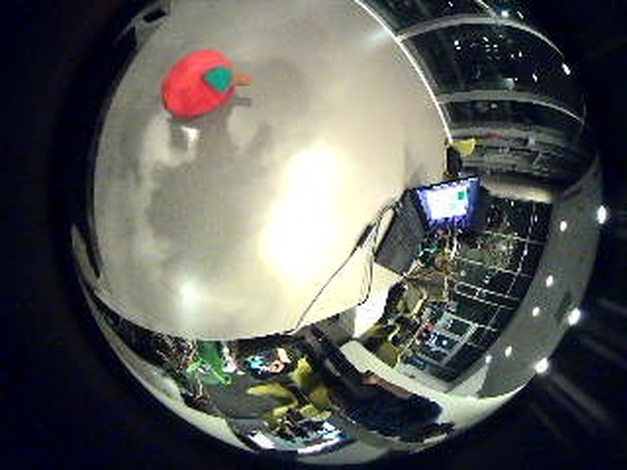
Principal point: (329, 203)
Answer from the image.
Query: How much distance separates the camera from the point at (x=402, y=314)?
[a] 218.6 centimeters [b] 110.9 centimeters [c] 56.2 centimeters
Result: [a]
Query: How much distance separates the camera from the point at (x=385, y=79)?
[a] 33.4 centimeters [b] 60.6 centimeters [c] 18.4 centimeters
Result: [a]
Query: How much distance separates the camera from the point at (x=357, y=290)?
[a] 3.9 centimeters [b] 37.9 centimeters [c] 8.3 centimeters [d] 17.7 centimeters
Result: [b]
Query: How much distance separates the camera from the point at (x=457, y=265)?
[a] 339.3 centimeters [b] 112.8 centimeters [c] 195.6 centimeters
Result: [a]
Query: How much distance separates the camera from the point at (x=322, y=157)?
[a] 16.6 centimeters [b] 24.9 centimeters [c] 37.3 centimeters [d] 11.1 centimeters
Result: [b]
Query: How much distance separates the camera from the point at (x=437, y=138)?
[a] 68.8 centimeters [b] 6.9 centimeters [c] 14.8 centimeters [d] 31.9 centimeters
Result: [a]
